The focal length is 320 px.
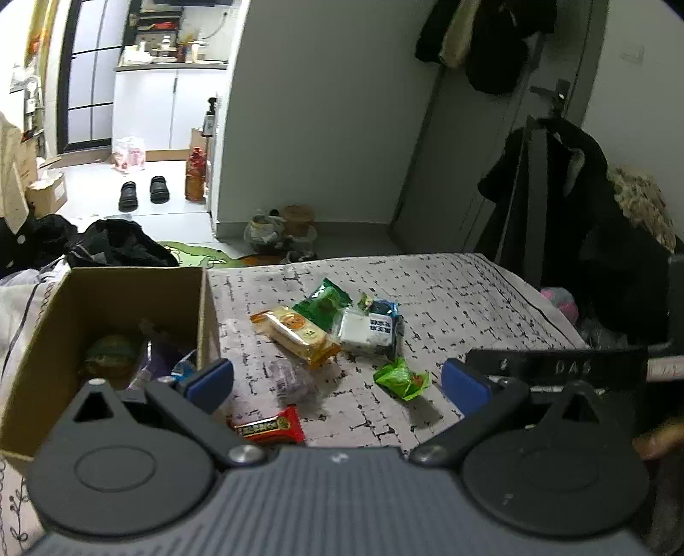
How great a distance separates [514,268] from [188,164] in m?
1.579

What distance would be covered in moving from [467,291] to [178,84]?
2.320 m

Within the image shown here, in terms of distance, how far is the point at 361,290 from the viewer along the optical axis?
0.462 m

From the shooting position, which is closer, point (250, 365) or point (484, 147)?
point (250, 365)

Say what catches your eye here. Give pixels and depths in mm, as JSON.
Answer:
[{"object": "patterned cloth", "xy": [470, 300], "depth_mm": 496}]

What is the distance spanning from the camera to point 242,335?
0.357m

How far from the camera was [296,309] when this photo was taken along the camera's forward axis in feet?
1.336

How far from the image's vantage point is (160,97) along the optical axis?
1.721m

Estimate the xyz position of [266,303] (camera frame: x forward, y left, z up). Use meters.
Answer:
(0.403, 0.094, -0.023)

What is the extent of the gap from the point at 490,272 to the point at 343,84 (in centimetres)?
101.9

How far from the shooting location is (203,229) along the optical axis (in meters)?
1.372

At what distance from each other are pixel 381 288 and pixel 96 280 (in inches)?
15.10

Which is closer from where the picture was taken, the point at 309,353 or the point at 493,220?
the point at 309,353

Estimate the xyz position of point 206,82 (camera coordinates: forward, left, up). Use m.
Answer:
(1.809, 0.951, 1.457)

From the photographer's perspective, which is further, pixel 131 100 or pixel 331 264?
pixel 131 100

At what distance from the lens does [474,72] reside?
93.7 cm

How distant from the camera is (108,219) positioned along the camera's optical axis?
0.834 metres

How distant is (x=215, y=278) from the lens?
41.8cm
